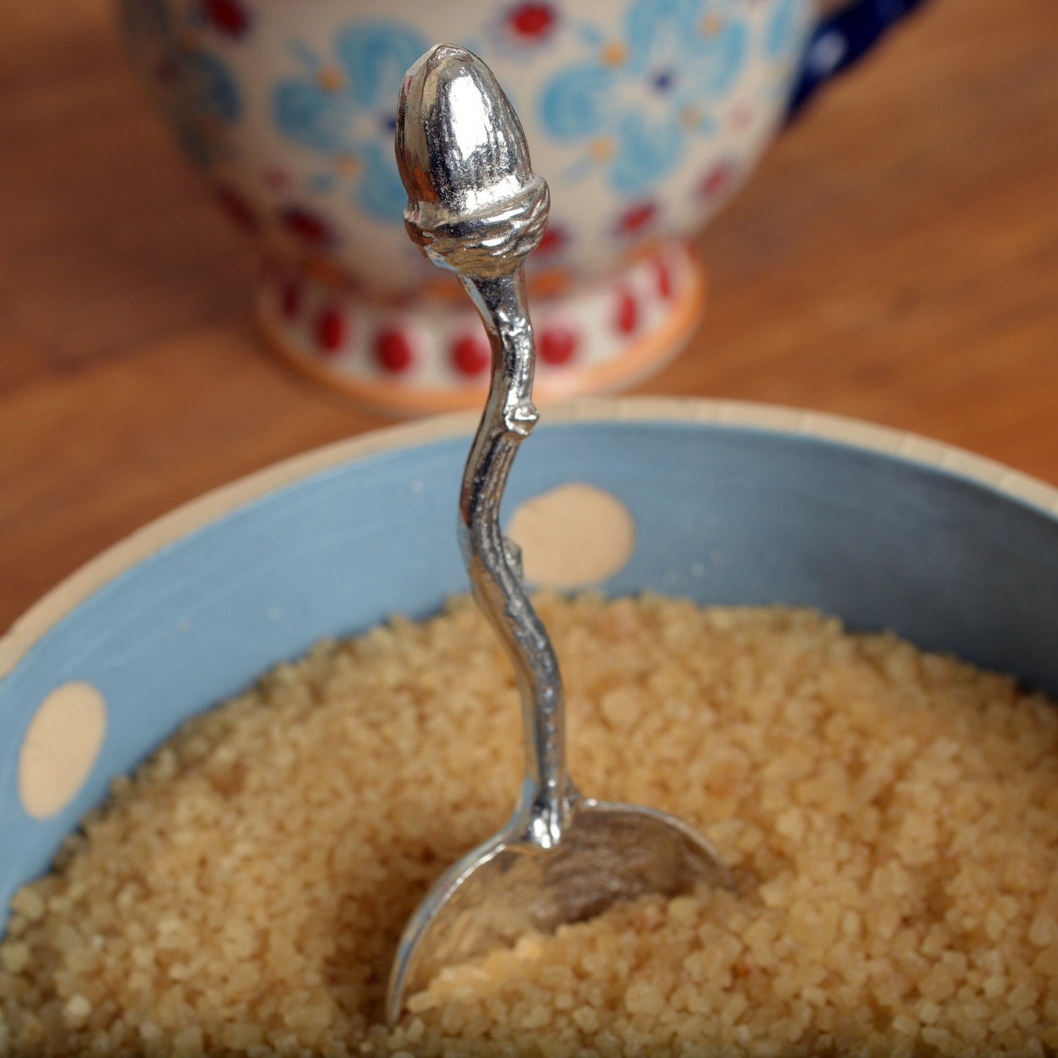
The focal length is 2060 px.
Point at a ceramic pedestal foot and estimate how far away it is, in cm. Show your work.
Pixel: (457, 340)
Endpoints: (273, 346), (698, 318)
Span in pixels = sqrt((698 - 273)^2 + (346 - 318)^2) = 426 px
Real span: about 5.2 cm
Depth = focal length * real span / span in pixels = 2060 * 5.2 / 426 = 25.1 cm
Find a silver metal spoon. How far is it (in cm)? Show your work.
Pixel: (549, 815)
Endpoints: (460, 52), (549, 926)
Span in pixels = sqrt((549 - 460)^2 + (926 - 52)^2) = 879 px
Real span: about 6.9 cm
Depth = focal length * real span / span in pixels = 2060 * 6.9 / 879 = 16.2 cm
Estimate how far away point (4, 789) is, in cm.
17.6
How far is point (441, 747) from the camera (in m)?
0.19
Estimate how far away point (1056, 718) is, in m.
0.19
